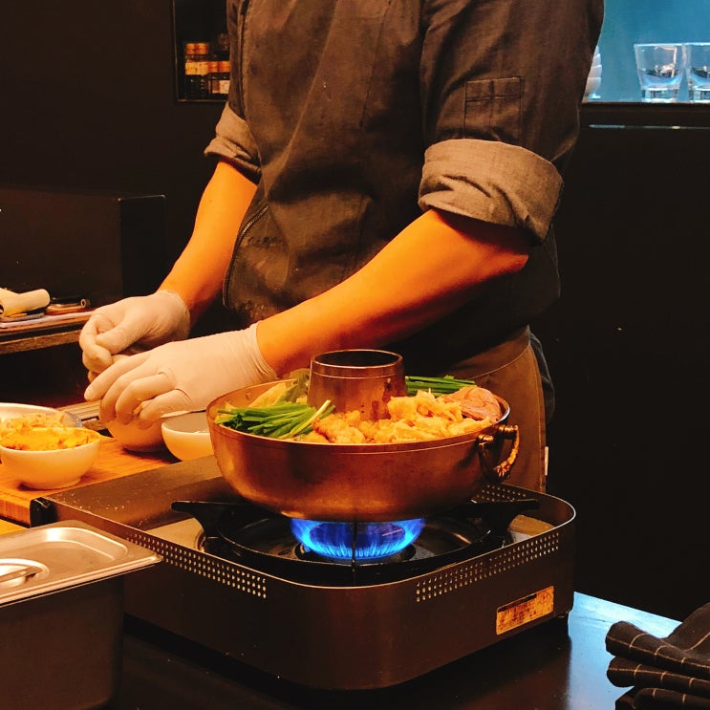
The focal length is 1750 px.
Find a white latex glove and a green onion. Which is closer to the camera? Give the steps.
White latex glove: pixel (180, 376), depth ≈ 197.4 cm
Green onion: pixel (274, 419), depth ≈ 159.6 cm
Compare the depths: 159.6 < 197.4
Answer: green onion
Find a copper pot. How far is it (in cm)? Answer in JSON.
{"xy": [356, 471], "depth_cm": 150.9}
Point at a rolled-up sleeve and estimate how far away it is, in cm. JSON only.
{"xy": [491, 183], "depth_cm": 193.7}
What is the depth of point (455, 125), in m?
1.97
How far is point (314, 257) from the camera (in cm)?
216.5
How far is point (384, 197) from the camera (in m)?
2.12
